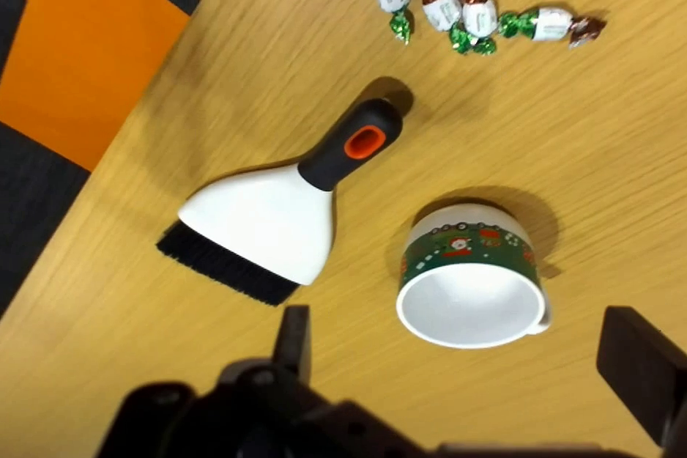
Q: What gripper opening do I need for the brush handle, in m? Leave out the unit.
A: 0.034
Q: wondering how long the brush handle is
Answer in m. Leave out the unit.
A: 0.092
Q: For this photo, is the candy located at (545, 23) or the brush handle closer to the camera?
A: candy
